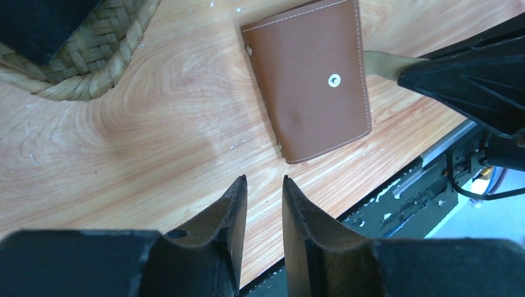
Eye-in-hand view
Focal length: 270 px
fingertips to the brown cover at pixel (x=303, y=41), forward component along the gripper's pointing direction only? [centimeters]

9.0 centimeters.

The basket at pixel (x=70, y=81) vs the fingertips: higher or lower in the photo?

Higher.

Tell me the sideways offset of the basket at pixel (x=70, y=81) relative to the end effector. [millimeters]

64 millimeters to the left.

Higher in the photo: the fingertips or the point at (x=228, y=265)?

The fingertips.

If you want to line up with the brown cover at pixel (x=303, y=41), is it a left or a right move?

Right.

